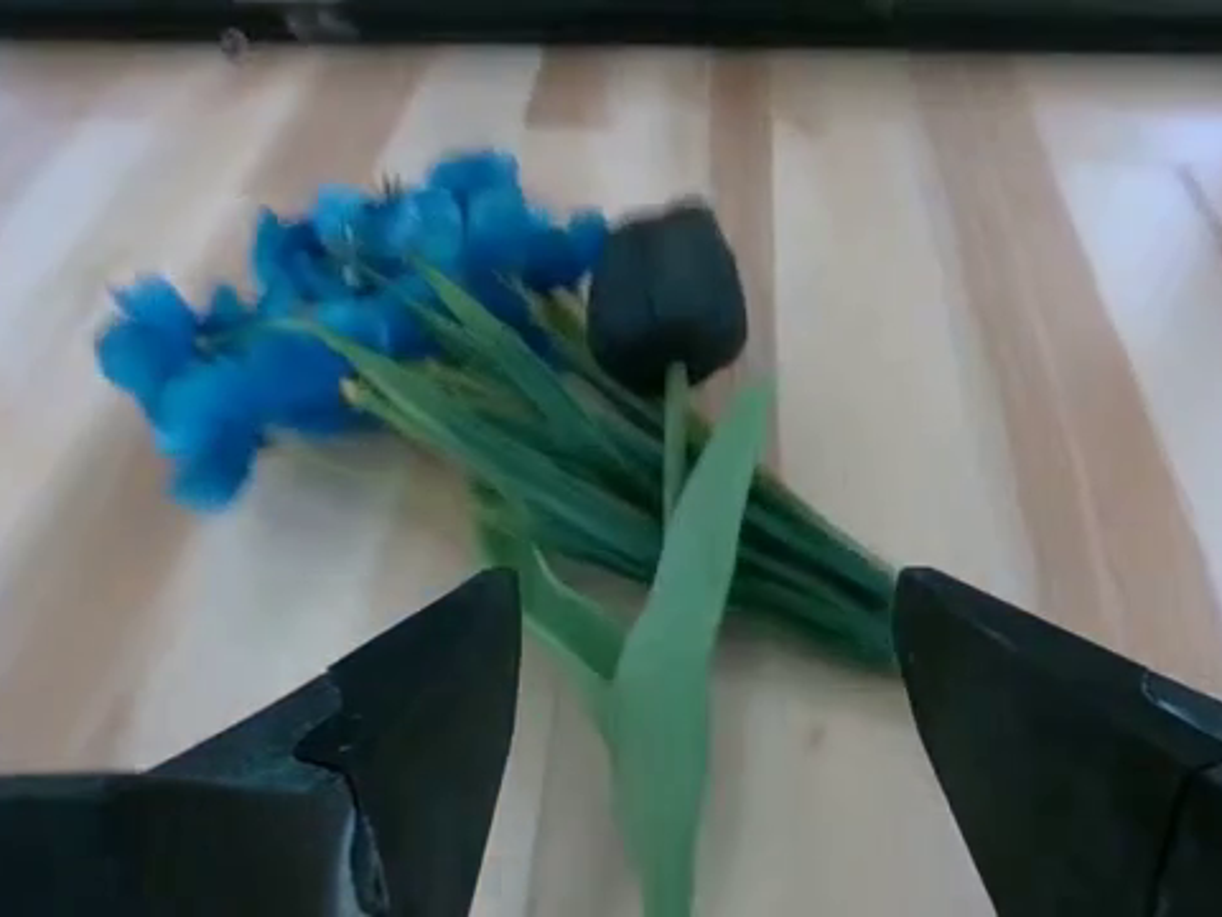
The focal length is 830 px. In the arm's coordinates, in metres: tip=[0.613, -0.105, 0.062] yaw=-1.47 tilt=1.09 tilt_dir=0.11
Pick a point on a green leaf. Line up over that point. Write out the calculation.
Green leaf: pixel (683, 635)
Where the gripper would land: (695, 743)
Error right in the image ≈ -0.002 m
Error up in the image ≈ 0.017 m
Image right, in the arm's axes = (cos(yaw), sin(yaw)) = (cos(-1.47), sin(-1.47)) = (0.101, -0.995)
Image up, in the arm's axes = (-sin(yaw), cos(yaw)) = (0.995, 0.101)
Move = error right × image right + error up × image up = -0.002 × (0.101, -0.995) + 0.017 × (0.995, 0.101) = (0.017, 0.004) m
Target = tip + move = (0.613, -0.105) + (0.017, 0.004) = (0.630, -0.101) m
Distance to move = √(0.017² + 0.004²) = 0.017 m
Lined up before the move (within 0.02 m)? 0.017 < 0.02, so yes
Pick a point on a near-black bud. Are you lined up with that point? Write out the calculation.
Near-black bud: pixel (665, 291)
Where the gripper would land: (695, 743)
Error right in the image ≈ -0.004 m
Error up in the image ≈ 0.088 m
Image right, in the arm's axes = (cos(yaw), sin(yaw)) = (cos(-1.47), sin(-1.47)) = (0.101, -0.995)
Image up, in the arm's axes = (-sin(yaw), cos(yaw)) = (0.995, 0.101)
Move = error right × image right + error up × image up = -0.004 × (0.101, -0.995) + 0.088 × (0.995, 0.101) = (0.087, 0.013) m
Target = tip + move = (0.613, -0.105) + (0.087, 0.013) = (0.700, -0.092) m
Distance to move = √(0.087² + 0.013²) = 0.088 m
Lined up (within 0.02 m)? 0.088 ≥ 0.02, so no
